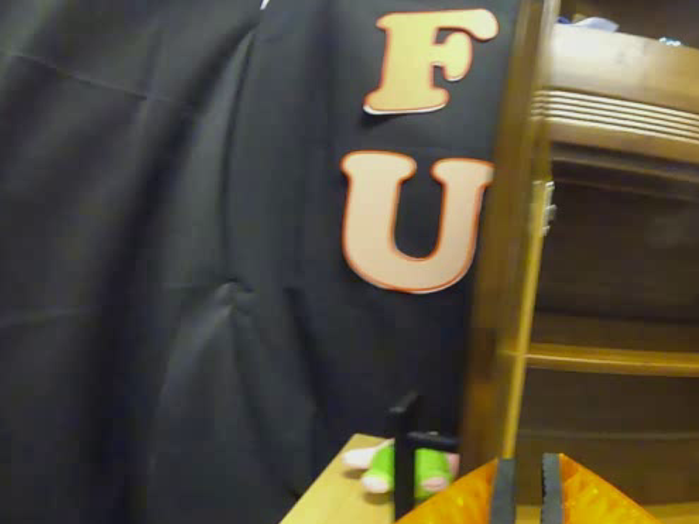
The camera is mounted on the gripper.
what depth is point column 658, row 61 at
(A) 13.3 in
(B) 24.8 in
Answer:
A
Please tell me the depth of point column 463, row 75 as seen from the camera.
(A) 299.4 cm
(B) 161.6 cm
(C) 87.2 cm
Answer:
C
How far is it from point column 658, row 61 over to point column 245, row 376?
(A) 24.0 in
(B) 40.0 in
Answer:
B
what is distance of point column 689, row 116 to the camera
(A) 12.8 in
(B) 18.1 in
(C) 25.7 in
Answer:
A
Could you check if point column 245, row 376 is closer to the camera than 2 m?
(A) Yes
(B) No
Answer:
A
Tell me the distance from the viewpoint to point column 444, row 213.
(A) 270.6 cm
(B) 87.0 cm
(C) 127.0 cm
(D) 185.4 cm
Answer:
B
